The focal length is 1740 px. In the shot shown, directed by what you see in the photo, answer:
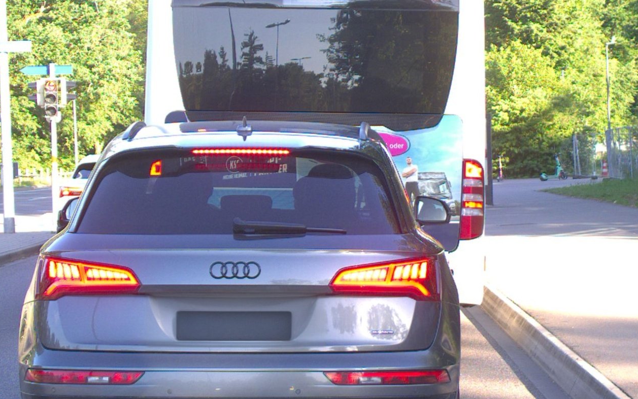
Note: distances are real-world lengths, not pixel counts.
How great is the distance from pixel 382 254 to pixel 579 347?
5.40 m

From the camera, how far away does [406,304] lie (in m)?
7.00

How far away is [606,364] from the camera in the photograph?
1100cm

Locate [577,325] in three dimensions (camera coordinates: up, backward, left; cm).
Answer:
(-97, -1343, -200)

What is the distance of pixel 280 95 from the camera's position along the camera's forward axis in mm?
12606

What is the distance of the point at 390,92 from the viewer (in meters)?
12.6

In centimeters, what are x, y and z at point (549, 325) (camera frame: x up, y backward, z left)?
(-98, -1360, -181)

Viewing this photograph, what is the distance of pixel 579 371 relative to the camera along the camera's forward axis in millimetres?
11204

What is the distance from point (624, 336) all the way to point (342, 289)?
6096 millimetres

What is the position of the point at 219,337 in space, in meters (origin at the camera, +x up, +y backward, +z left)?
(-0.54, -6.86, 0.39)

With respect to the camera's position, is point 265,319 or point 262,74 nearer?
point 265,319

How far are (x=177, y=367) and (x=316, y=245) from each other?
0.72 m

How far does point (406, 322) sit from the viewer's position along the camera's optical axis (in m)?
6.93

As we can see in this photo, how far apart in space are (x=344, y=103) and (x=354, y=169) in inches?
210

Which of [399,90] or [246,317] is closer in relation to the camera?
[246,317]

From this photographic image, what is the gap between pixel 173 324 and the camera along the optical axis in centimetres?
660

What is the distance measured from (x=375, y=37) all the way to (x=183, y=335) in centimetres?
604

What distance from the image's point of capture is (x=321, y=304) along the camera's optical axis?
6837 millimetres

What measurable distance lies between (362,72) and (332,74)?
0.22 meters

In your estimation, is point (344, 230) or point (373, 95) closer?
point (344, 230)

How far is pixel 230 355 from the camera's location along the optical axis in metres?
6.85
